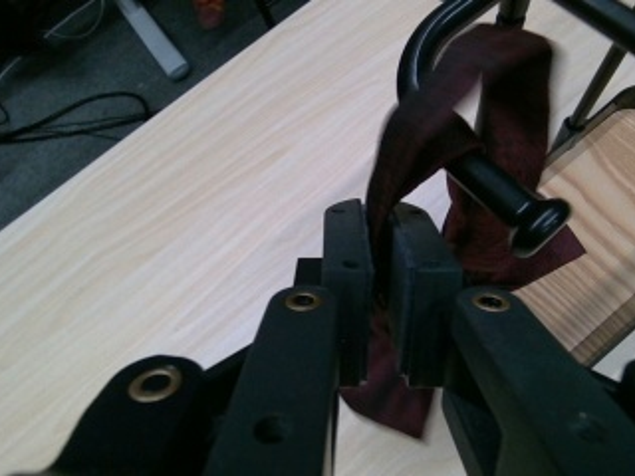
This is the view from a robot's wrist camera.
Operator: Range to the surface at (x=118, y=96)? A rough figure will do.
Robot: 53 in
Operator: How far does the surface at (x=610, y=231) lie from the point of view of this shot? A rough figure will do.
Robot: 9 in
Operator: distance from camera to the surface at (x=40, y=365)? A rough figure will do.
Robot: 12 in
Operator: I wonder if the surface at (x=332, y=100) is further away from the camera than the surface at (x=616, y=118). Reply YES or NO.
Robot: YES
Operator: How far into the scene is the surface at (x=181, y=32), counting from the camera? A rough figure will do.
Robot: 54 in
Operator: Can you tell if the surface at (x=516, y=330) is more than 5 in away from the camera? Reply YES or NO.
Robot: NO
